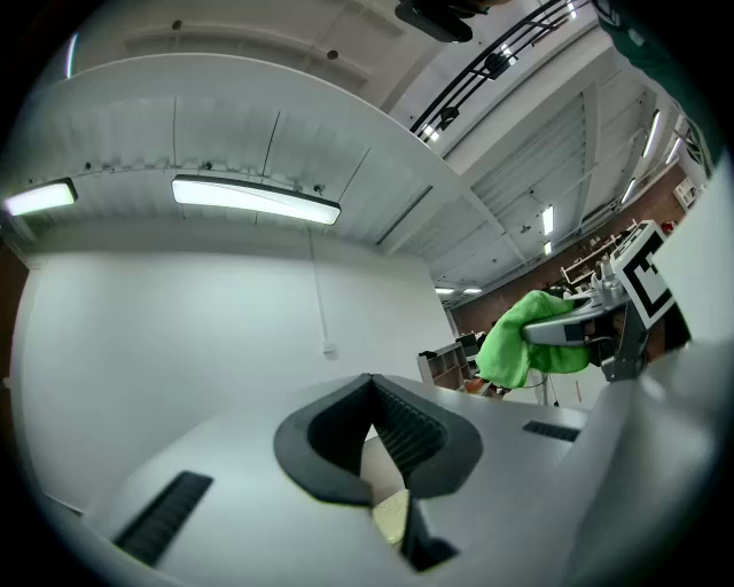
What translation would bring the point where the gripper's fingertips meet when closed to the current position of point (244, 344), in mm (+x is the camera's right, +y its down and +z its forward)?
(-826, 298, 895)

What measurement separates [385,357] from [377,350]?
0.11m

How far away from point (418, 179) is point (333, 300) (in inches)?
54.92

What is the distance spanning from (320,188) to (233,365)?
1.48 meters

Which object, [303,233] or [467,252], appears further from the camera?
[467,252]

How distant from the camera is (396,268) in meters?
2.22

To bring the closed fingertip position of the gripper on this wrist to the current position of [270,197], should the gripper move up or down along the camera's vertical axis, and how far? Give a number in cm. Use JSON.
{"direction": "up", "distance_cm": 64.3}

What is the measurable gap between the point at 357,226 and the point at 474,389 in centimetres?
225.1

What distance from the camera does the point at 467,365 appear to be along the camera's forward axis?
2.01 meters

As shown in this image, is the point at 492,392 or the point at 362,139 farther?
the point at 492,392

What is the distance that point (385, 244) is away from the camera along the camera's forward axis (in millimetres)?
2141

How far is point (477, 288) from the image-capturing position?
4.94 meters

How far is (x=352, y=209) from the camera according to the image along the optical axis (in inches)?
63.60

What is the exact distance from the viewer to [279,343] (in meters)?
1.14

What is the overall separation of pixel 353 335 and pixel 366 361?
10.03 inches

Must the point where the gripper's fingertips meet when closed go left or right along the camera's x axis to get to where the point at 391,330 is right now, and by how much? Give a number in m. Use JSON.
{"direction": "right", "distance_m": 0.249}

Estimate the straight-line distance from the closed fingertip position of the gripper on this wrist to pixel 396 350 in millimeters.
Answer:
1656

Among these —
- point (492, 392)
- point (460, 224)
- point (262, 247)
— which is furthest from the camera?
point (460, 224)

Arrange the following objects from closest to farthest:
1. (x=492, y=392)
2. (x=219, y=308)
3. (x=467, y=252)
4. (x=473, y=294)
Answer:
(x=219, y=308)
(x=492, y=392)
(x=467, y=252)
(x=473, y=294)

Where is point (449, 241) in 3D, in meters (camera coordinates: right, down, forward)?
(1.317, -0.819, 2.556)

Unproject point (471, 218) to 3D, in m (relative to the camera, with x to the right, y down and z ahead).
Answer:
(1.493, -1.052, 2.128)

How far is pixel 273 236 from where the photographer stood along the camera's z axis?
1.46 m

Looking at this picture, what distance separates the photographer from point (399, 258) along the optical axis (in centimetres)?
237.8

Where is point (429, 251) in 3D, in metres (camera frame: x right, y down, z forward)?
(1.032, -0.671, 2.706)

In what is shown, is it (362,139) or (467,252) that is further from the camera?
(467,252)

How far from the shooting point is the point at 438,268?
3391mm

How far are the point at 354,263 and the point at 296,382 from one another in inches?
50.57
